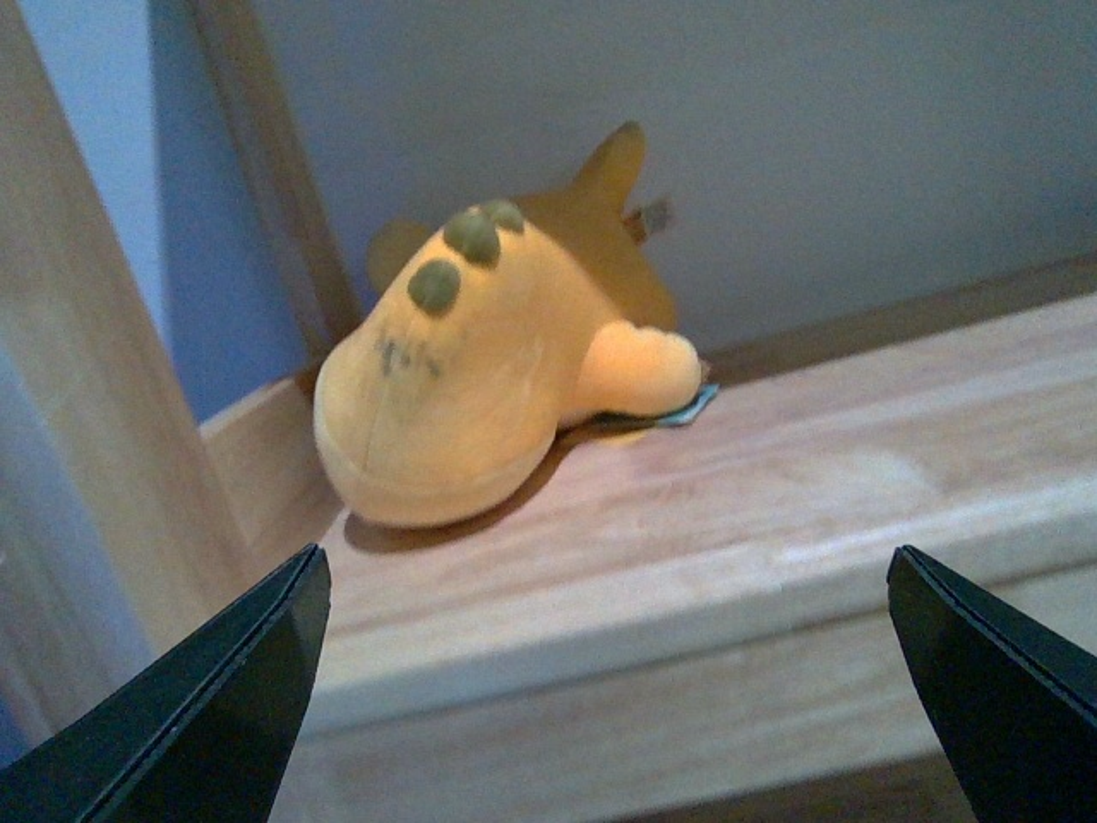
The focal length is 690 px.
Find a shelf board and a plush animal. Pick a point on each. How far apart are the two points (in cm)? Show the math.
Shelf board: pixel (823, 498), depth ≈ 23.6 cm
Plush animal: pixel (497, 371), depth ≈ 26.6 cm
Difference across the image ≈ 12.4 cm
Depth difference = 26.6 - 23.6 = 3.0 cm
Distance = √(difference across the image² + depth difference²) = √(12.4² + 3.0²) = 12.8 cm
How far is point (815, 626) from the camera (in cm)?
19.7
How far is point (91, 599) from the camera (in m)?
0.192
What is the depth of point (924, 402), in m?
0.294
